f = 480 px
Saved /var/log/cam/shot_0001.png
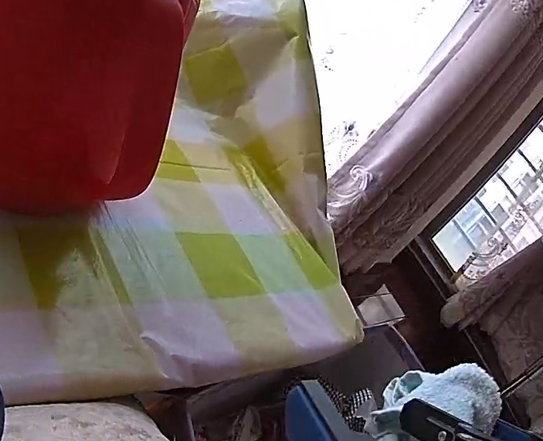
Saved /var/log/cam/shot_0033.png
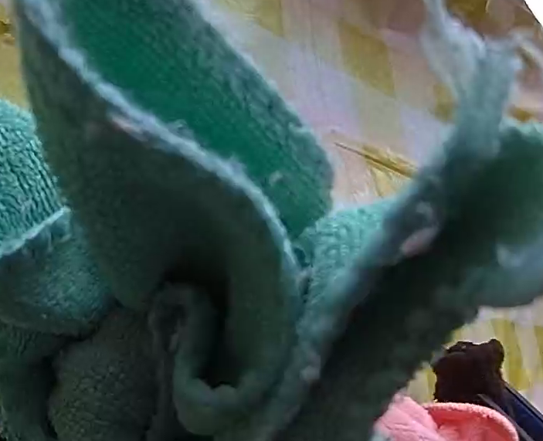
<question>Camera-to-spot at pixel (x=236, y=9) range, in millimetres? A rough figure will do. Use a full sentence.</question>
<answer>From the lens, the spot at pixel (x=236, y=9) is about 267 mm away.</answer>
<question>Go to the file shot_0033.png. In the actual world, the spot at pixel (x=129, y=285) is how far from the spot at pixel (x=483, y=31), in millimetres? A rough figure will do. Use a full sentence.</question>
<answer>Taking depth into account, the spot at pixel (x=129, y=285) and the spot at pixel (x=483, y=31) are 471 mm apart.</answer>
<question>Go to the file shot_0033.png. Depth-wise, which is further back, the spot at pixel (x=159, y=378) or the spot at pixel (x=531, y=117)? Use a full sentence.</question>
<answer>Depth comparison of the spot at pixel (x=159, y=378) and the spot at pixel (x=531, y=117): the farther is the spot at pixel (x=531, y=117).</answer>
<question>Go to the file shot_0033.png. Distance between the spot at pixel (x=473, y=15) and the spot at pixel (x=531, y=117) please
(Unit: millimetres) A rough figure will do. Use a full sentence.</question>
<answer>As the crow flies, the spot at pixel (x=473, y=15) to the spot at pixel (x=531, y=117) is 136 mm.</answer>
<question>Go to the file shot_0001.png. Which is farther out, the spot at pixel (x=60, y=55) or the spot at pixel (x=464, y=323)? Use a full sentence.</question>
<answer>Between the spot at pixel (x=60, y=55) and the spot at pixel (x=464, y=323), the object deeper in the scene is the spot at pixel (x=464, y=323).</answer>
